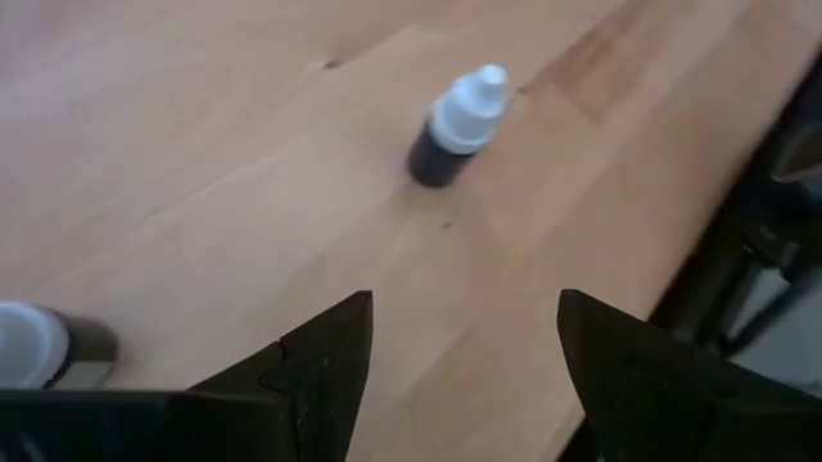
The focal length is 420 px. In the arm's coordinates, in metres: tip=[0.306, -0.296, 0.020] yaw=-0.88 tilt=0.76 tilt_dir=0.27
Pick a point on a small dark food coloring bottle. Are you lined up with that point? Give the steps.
Small dark food coloring bottle: at (459, 112)
Spot straight below the gripper: (422, 319)
Error right in the image ≈ -0.005 m (as if seen from straight overhead; perspective puts the point's pixel right of the landing spot)
Error up in the image ≈ 0.048 m
Image right, in the arm's axes = (cos(yaw), sin(yaw)) = (cos(-0.88), sin(-0.88)) = (0.637, -0.771)
Image up, in the arm's axes = (-sin(yaw), cos(yaw)) = (0.771, 0.637)
Move = error right * image right + error up * image up = -0.005 * (0.637, -0.771) + 0.048 * (0.771, 0.637) = (0.034, 0.034) m
New position = tip + move = (0.306, -0.296) + (0.034, 0.034) = (0.340, -0.262) m
Length of the move = sqrt(0.034^2 + 0.034^2) = 0.048 m
Lined up (within 0.02 m)? 0.048 >= 0.02, so no
